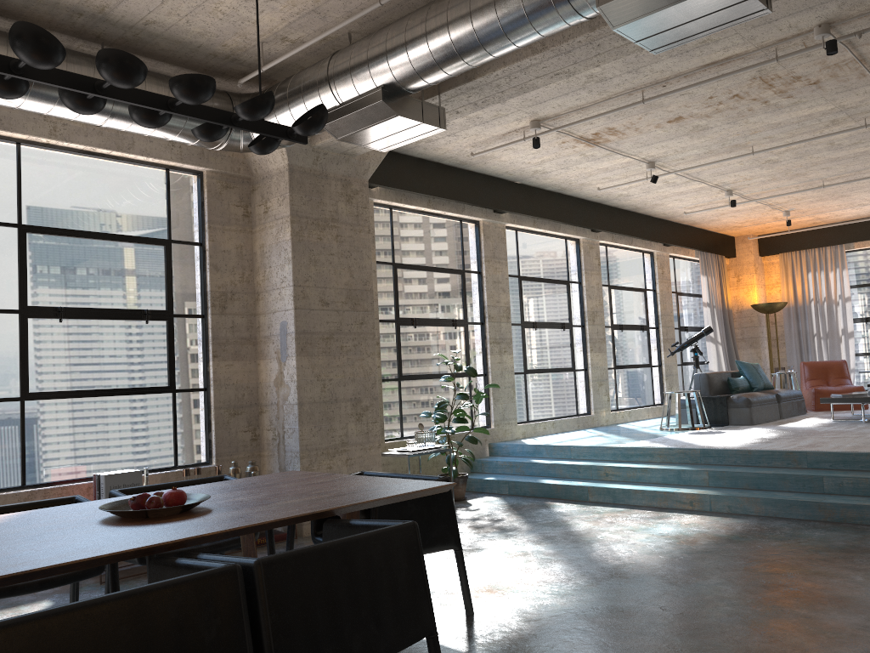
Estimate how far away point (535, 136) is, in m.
7.20
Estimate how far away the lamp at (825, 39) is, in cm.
547.5
